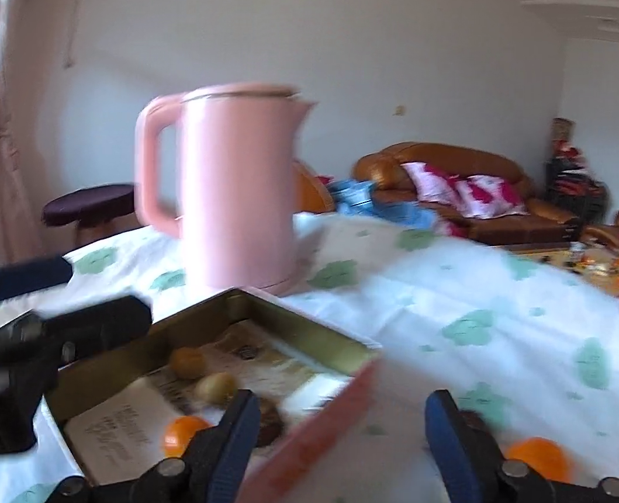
Measured in 3D, the distance from the spot at pixel 618,234 to the orange at 538,457 is 3.5 meters.
The distance from the camera to the spot at pixel 479,19 is 2.7 meters.
The tray at 313,428 sits 0.2 meters from the camera.
The distance of the tray at 313,428 from the spot at pixel 479,19 is about 3.9 meters.
From the camera's viewpoint, the closer of the spot at pixel 618,234 and the orange at 538,457 is the orange at 538,457.
